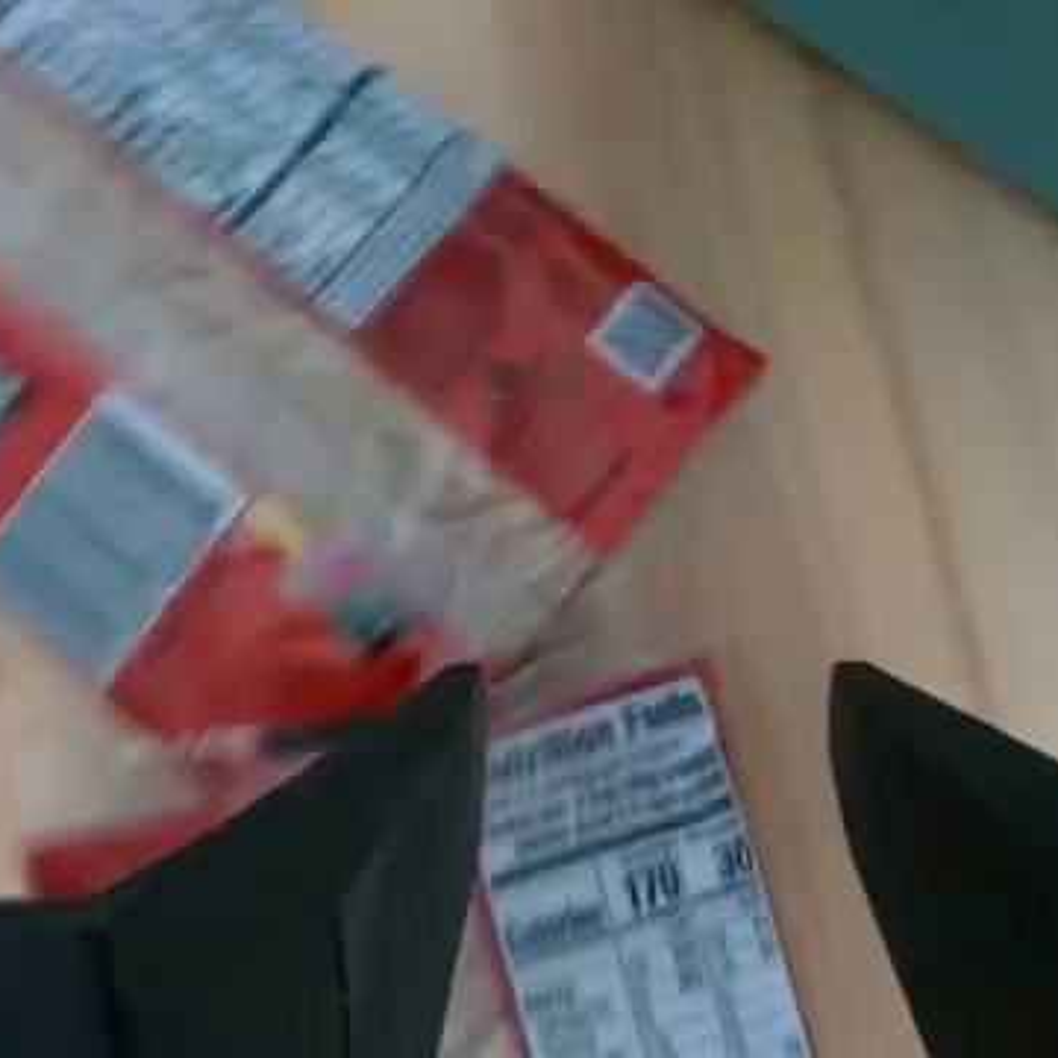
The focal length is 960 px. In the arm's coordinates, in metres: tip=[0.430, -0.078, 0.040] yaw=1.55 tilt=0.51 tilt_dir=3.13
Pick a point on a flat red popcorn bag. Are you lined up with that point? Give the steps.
Flat red popcorn bag: at (601, 809)
Going straight down, the gripper lands at: (648, 693)
Gap right in the image ≈ -0.008 m
Gap up in the image ≈ -0.017 m
Image right, in the arm's axes = (cos(yaw), sin(yaw)) = (cos(1.55), sin(1.55)) = (0.021, 1.000)
Image up, in the arm's axes = (-sin(yaw), cos(yaw)) = (-1.000, 0.021)
Move = gap right × image right + gap up × image up = -0.008 × (0.021, 1.000) + (-0.017) × (-1.000, 0.021) = (0.017, -0.008) m
Target = tip + move = (0.430, -0.078) + (0.017, -0.008) = (0.447, -0.086) m
Distance to move = √(0.017² + (-0.008)²) = 0.019 m
Lined up (within 0.02 m)? 0.019 < 0.02, so yes
